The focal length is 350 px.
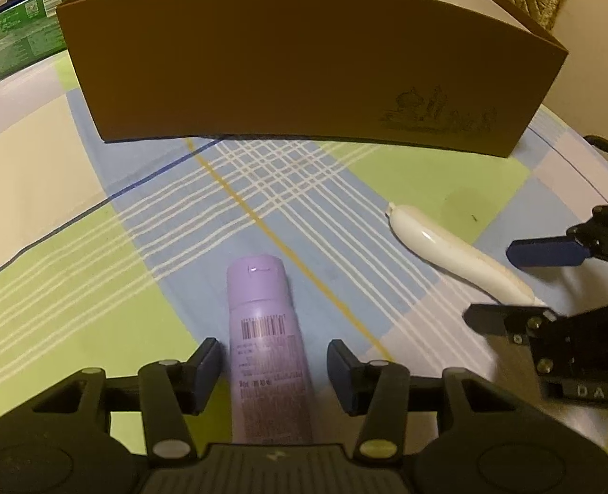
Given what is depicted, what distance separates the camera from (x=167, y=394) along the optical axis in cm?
7.7

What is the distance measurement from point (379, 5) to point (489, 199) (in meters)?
0.162

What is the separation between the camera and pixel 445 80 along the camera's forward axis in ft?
0.688

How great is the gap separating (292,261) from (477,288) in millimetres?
118

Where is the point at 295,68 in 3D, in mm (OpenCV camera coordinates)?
(-4, -113, 204)

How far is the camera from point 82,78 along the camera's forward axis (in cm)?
18.5

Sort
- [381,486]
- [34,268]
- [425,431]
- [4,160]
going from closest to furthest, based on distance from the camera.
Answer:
[381,486] < [425,431] < [34,268] < [4,160]

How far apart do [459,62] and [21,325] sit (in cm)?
32.9

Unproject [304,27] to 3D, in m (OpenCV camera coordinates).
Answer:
(0.003, -0.129, 0.178)

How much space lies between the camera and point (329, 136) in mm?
257

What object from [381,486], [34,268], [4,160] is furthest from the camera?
[4,160]

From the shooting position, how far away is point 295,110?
23.4cm

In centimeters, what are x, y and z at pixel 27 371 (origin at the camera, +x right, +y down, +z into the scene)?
(-16.0, 7.2, 14.9)

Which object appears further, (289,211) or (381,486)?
(289,211)

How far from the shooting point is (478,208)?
23.9cm

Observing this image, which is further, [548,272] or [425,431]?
[548,272]

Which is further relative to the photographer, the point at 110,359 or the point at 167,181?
the point at 167,181

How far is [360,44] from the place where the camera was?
18.9cm

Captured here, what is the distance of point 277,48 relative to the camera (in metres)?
0.190

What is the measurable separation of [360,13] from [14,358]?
290 millimetres

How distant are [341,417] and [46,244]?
0.212 m

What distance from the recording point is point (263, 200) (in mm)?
225

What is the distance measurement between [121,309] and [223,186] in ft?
0.341
